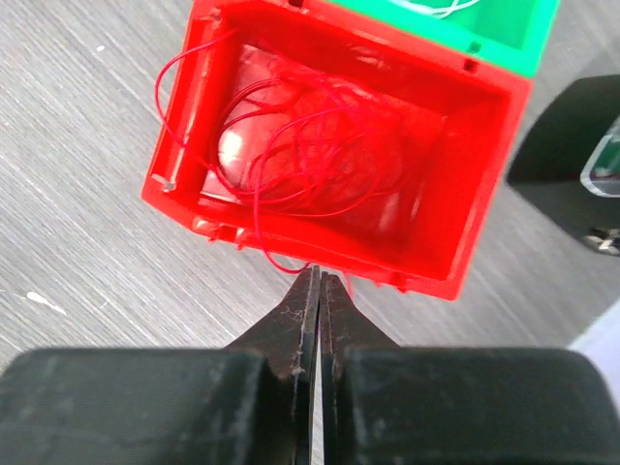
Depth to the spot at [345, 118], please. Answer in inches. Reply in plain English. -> Seen from the camera, the spot at [345, 118] lies at a depth of 10.9 inches.
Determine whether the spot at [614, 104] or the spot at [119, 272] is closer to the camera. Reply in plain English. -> In this photo, of the spot at [614, 104] and the spot at [119, 272], the one closer to the camera is the spot at [614, 104].
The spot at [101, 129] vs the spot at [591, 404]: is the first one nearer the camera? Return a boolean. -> False
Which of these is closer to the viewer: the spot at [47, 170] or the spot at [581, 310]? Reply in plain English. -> Depth-wise, of the spot at [47, 170] and the spot at [581, 310], the nearer is the spot at [47, 170].
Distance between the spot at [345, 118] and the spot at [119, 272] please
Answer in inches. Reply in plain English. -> Straight-line distance, the spot at [345, 118] to the spot at [119, 272]: 7.1 inches.
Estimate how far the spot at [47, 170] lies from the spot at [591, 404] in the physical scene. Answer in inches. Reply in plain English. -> The straight-line distance between the spot at [591, 404] and the spot at [47, 170] is 12.0 inches.
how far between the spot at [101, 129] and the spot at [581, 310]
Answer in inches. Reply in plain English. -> Taking depth into account, the spot at [101, 129] and the spot at [581, 310] are 14.4 inches apart.
